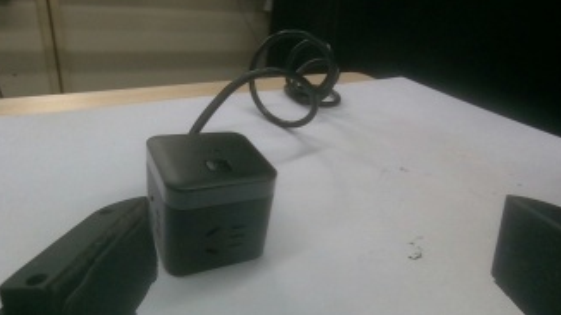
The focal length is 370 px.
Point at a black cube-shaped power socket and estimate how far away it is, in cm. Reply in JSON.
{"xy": [212, 176], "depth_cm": 18.4}
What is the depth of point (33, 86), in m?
1.236
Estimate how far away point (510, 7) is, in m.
0.782
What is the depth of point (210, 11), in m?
1.518
